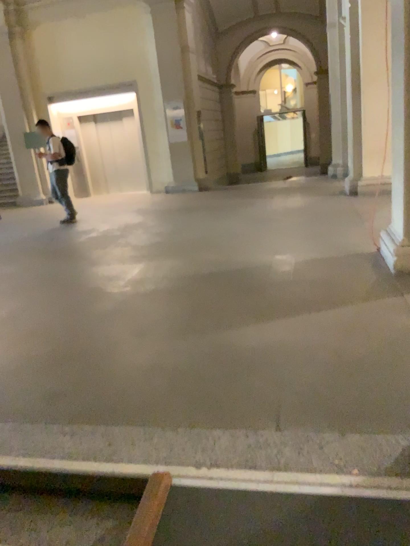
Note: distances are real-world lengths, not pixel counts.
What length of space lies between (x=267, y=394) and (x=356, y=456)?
0.57m

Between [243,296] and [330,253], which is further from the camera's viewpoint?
[330,253]

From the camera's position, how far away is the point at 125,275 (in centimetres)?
462

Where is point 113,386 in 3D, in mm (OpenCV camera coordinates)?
(-502, 658, 2523)

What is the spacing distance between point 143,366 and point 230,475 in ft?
3.56

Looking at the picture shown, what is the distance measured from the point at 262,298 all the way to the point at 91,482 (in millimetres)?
1985

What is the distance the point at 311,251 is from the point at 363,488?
3.20 m

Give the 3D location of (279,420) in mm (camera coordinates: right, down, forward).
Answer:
(342, 692, 2061)

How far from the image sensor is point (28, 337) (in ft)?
10.9

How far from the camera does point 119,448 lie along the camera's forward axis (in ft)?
6.55

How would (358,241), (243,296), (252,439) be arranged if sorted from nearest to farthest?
(252,439) < (243,296) < (358,241)

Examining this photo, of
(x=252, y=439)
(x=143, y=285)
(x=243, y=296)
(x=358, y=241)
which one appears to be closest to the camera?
(x=252, y=439)

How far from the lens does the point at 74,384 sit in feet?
8.52

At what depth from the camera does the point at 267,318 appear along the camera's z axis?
3.19 m

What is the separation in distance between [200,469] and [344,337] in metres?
1.35

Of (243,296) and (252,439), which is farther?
(243,296)

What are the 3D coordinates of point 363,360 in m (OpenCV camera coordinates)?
(0.86, 0.51, 2.47)

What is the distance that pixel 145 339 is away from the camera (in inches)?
122

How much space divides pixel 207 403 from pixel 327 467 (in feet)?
2.27

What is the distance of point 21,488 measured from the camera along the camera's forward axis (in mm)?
1989

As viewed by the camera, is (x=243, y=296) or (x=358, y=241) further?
(x=358, y=241)

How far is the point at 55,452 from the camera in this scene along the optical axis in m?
2.01

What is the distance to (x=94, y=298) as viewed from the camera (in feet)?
13.2
